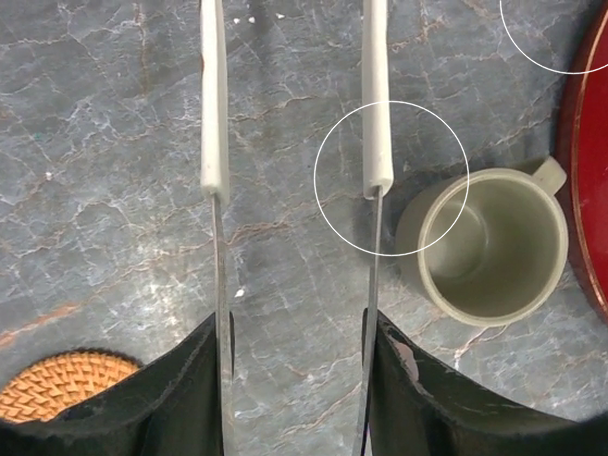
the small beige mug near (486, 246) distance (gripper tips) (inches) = 5.3
